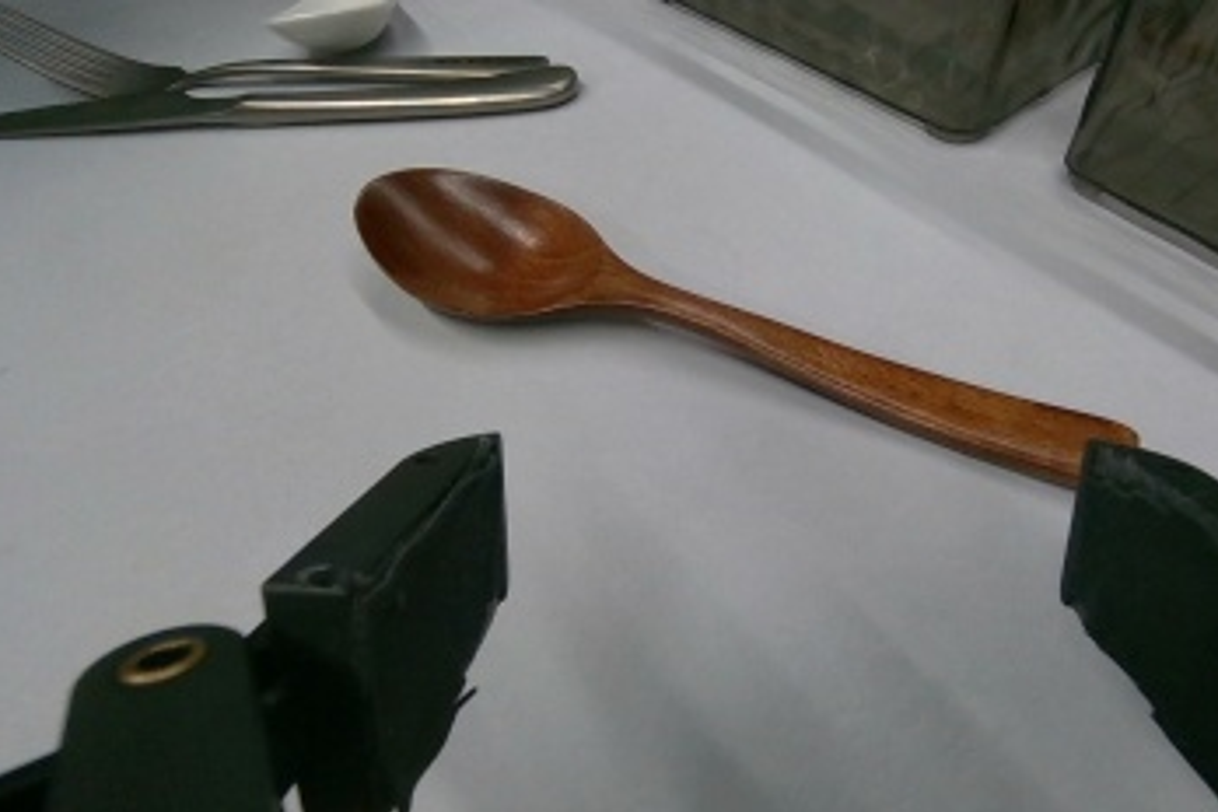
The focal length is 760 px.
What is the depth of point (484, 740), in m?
0.124
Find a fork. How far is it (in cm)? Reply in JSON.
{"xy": [96, 71], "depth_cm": 26.3}
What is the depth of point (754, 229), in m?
0.199
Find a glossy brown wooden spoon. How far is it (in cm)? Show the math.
Location: (477, 243)
Opposite edges: (358, 214), (1133, 431)
Size in pixels = √((1133 − 358)² + (431 − 214)²) = 805 px
True size ≈ 17.7 cm
Distance = focal length × true size ÷ size in pixels = 760 × 17.7 ÷ 805 = 16.7 cm
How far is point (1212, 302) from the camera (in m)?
0.173
